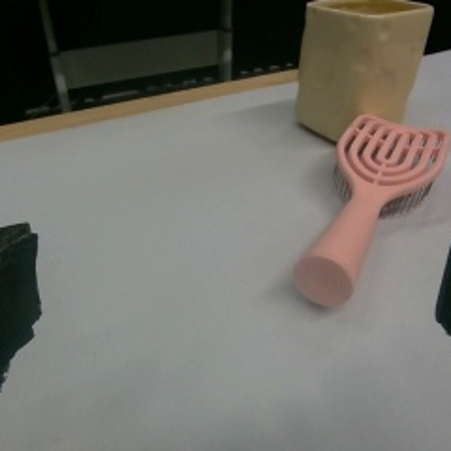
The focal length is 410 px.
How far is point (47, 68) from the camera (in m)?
1.618
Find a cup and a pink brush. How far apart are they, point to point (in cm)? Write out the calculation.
Cup: at (363, 38), depth ≈ 31.5 cm
Pink brush: at (391, 155), depth ≈ 29.6 cm
Offset across the image ≈ 9.5 cm
Depth offset = 31.5 - 29.6 = 1.9 cm
Distance = sqrt(offset across the image^2 + depth offset^2) = sqrt(9.5^2 + 1.9^2) = 9.7 cm
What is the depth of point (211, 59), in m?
1.817
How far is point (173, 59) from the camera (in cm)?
177.1
